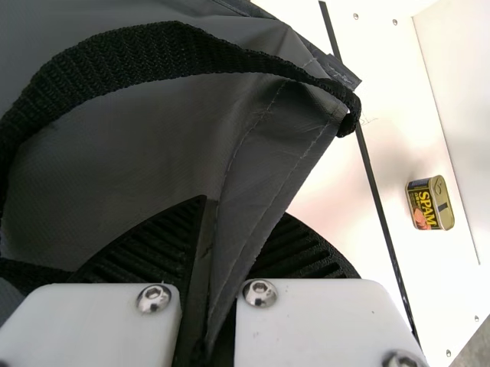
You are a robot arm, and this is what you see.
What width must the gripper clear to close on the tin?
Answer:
0.068 m
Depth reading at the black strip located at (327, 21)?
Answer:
0.510 m
